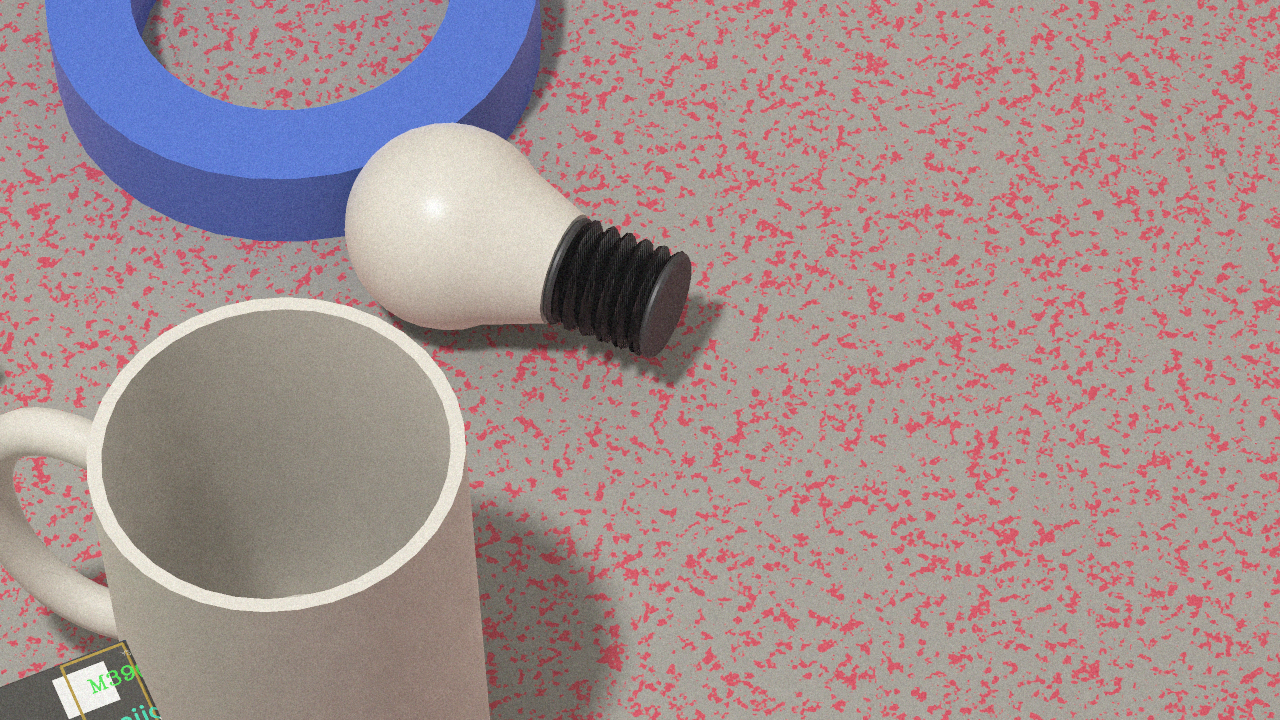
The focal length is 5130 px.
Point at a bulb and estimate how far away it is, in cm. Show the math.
Pixel: (501, 245)
Opposite edges: (346, 212), (689, 259)
Size in the image = √((689 − 346)² + (259 − 212)²) = 346 px
Physical size ≈ 7.8 cm
Depth = focal length × physical size / size in the image = 5130 × 7.8 / 346 = 115.6 cm
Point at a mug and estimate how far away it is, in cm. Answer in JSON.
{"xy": [272, 507], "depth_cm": 110.2}
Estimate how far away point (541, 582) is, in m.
1.14
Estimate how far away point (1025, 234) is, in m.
1.19
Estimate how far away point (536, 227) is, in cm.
114.5
